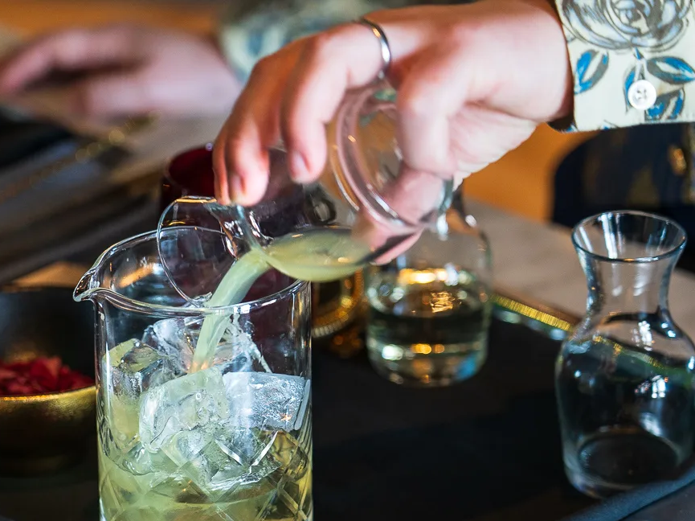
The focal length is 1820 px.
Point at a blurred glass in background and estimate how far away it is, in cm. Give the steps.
Pixel: (431, 305)
Edges: (406, 382), (459, 193)
Size in pixels = sqrt((459 - 406)**2 + (382 - 193)**2) = 196 px
Physical size ~ 9.9 cm
Distance = focal length * physical size / size in pixels = 1820 * 9.9 / 196 = 91.9 cm
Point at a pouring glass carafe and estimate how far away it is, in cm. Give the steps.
Pixel: (318, 209)
Edges: (168, 273), (451, 180)
Size in pixels = sqrt((451 - 168)**2 + (273 - 180)**2) = 298 px
Physical size ~ 12.2 cm
Distance = focal length * physical size / size in pixels = 1820 * 12.2 / 298 = 74.5 cm
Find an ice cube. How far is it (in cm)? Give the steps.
Pixel: (184, 415)
Edges: (146, 448), (222, 379)
Size in pixels = sqrt((222 - 146)**2 + (448 - 379)**2) = 103 px
Physical size ~ 4.1 cm
Distance = focal length * physical size / size in pixels = 1820 * 4.1 / 103 = 72.4 cm
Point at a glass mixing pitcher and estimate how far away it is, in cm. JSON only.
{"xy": [199, 426], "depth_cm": 73.2}
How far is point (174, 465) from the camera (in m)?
0.736
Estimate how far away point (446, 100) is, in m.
0.775
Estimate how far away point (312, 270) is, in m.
0.718
